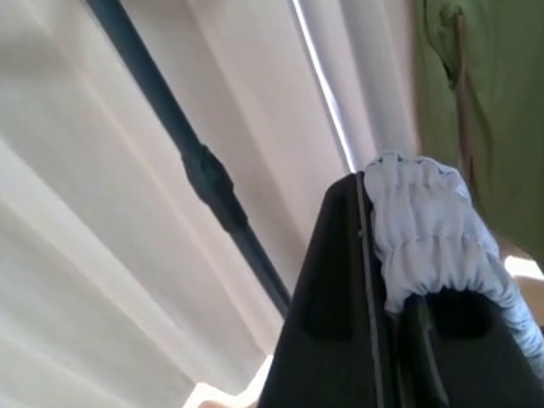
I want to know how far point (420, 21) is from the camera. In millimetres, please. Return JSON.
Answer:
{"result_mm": 558}
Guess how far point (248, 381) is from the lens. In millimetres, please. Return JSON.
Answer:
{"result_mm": 1184}
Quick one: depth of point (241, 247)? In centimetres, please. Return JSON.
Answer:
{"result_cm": 50.4}
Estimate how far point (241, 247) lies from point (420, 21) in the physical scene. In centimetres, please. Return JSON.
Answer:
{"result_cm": 32.9}
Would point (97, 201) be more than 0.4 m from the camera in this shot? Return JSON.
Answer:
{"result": true}
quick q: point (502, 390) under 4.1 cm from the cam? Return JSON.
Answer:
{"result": false}
